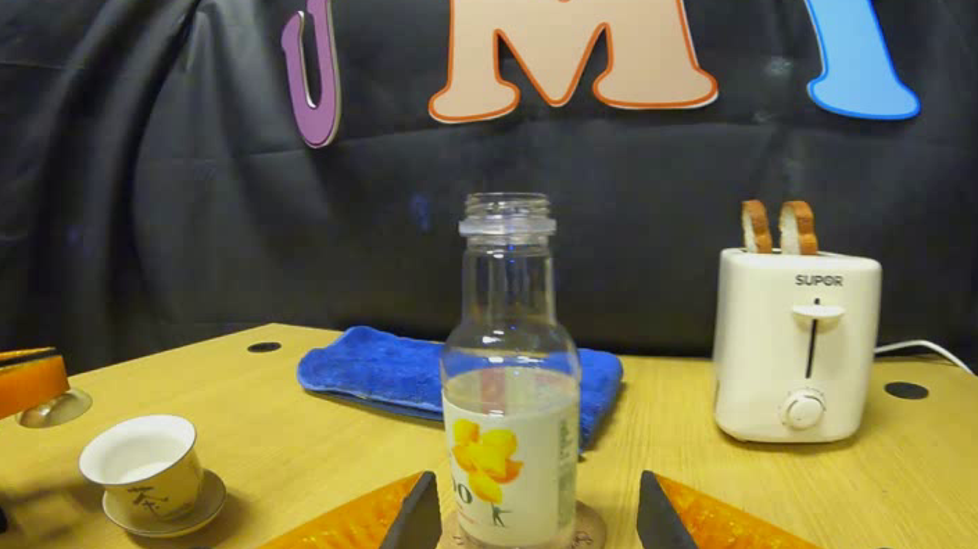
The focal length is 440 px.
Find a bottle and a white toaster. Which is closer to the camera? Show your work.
Bottle: pixel (509, 358), depth ≈ 16.2 cm
White toaster: pixel (799, 302), depth ≈ 27.1 cm
Compare the depths: 16.2 < 27.1
Closer to the camera: bottle
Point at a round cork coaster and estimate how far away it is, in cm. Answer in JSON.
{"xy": [588, 527], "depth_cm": 21.4}
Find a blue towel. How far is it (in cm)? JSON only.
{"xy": [373, 368], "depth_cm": 40.0}
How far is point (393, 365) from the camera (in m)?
0.438
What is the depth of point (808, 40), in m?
0.395
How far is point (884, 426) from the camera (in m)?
0.291
